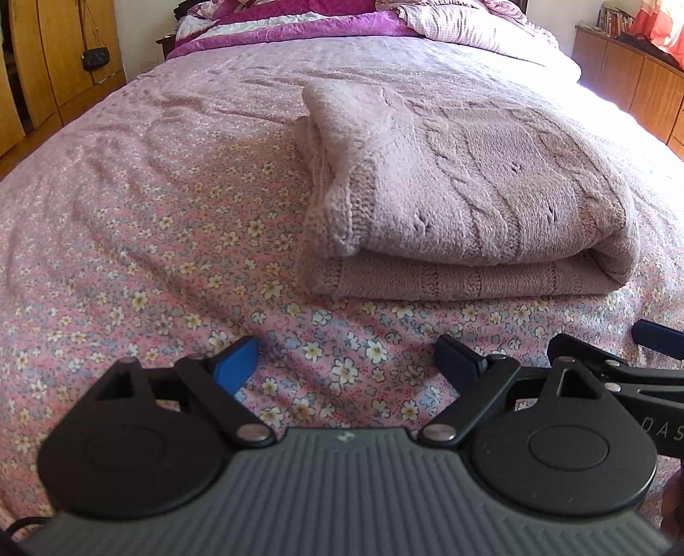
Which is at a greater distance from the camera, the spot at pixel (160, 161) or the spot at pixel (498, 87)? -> The spot at pixel (498, 87).
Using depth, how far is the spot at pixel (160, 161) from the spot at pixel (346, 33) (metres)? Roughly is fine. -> 1.08 m.
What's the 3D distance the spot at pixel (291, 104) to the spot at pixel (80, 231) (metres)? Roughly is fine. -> 0.27 m.
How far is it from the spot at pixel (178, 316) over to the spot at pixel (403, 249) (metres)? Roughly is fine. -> 0.12 m.
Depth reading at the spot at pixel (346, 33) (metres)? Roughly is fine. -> 0.99 m.
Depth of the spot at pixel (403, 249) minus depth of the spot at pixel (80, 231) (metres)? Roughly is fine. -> -0.06 m.
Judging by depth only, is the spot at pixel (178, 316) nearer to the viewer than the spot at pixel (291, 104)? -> Yes.
